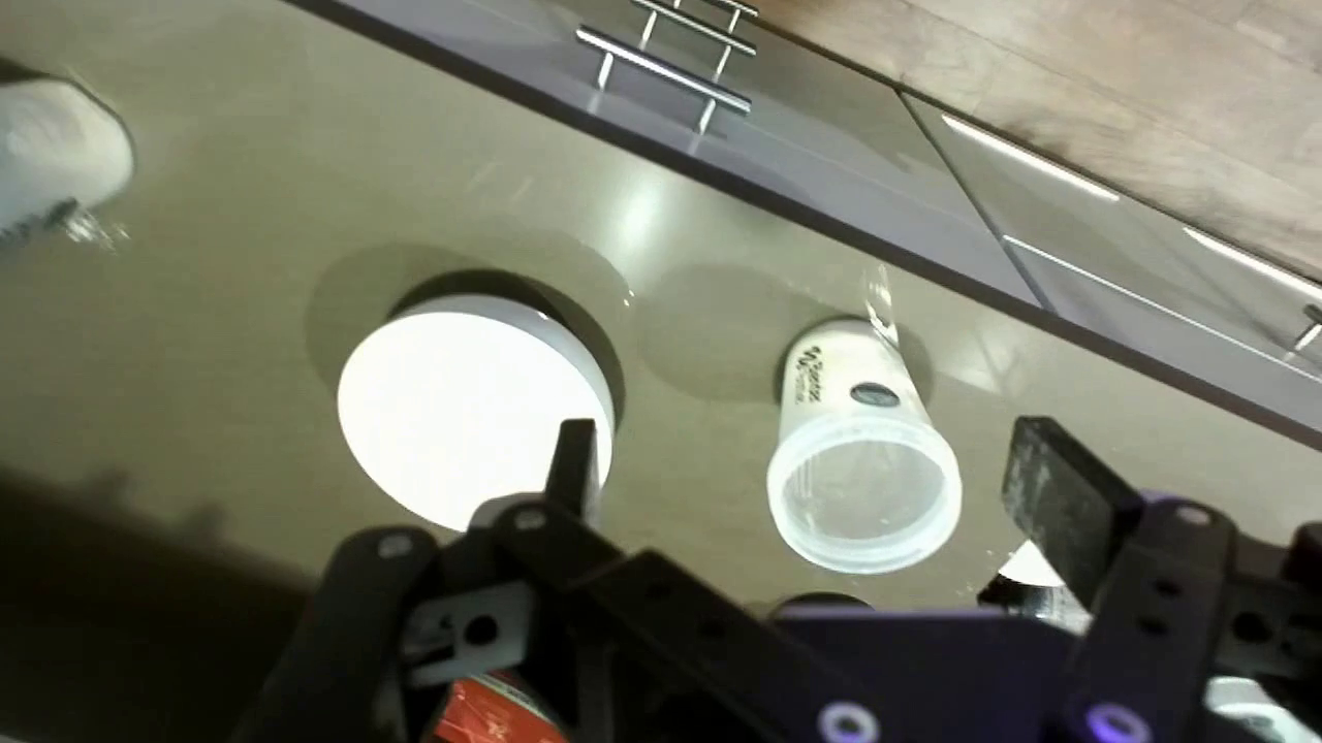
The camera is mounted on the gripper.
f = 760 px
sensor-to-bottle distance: 37.6 centimetres
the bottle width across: 8.6 centimetres
